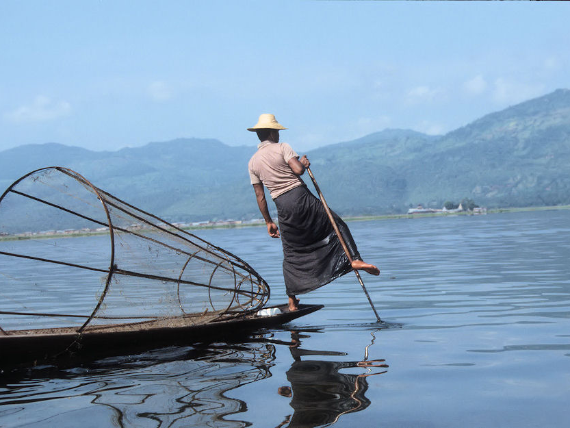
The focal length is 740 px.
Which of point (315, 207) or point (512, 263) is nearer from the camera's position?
point (315, 207)

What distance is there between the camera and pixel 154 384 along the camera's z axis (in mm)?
6226

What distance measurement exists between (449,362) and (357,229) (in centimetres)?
7298

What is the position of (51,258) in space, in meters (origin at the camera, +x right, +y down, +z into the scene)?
(-10.33, 1.97, 32.71)

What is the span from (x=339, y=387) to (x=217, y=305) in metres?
4.45

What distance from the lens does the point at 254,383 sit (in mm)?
6183

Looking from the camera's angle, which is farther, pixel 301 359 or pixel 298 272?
pixel 298 272

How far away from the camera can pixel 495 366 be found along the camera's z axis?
6.42 m

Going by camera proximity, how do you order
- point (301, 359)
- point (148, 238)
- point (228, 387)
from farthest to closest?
point (148, 238) > point (301, 359) > point (228, 387)

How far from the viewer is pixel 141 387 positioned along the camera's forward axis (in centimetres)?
611

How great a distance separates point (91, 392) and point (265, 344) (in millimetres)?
2548

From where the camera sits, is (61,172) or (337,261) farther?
(337,261)

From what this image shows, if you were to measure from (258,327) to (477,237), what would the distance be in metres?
29.7

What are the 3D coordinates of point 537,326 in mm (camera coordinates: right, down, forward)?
(2871, 1284, 8409)

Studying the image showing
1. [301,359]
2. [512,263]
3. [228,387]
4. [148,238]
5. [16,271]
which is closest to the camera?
[228,387]

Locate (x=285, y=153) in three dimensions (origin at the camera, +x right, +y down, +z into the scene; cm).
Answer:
(0, -72, 873)

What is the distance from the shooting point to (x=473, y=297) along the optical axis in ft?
38.0

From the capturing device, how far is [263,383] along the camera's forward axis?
617 centimetres

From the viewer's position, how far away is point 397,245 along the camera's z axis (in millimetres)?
33911

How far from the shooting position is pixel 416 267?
19.0 metres

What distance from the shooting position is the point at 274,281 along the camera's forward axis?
1686 centimetres

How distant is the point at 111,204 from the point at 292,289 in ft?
8.37

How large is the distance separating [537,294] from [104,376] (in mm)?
7456
